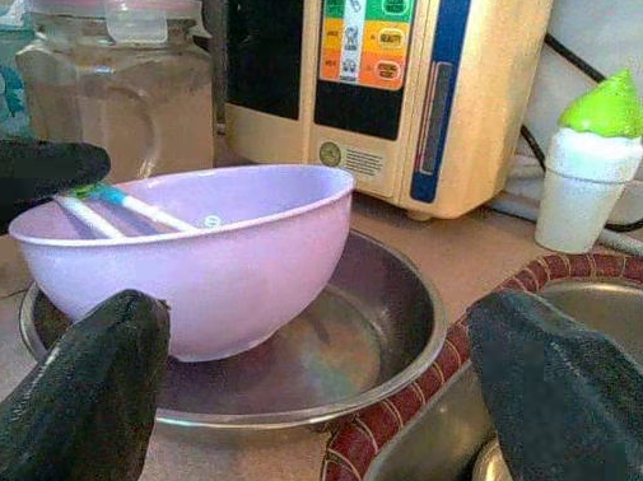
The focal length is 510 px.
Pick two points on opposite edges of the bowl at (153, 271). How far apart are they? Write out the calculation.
Actual size ≈ 11.9 cm
Edge pixels: (39, 287), (343, 247)
Size in pixels = √((343 - 39)² + (287 - 247)²) = 307 px
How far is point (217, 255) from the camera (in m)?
0.16
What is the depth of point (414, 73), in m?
0.32
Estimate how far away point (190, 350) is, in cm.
19.4
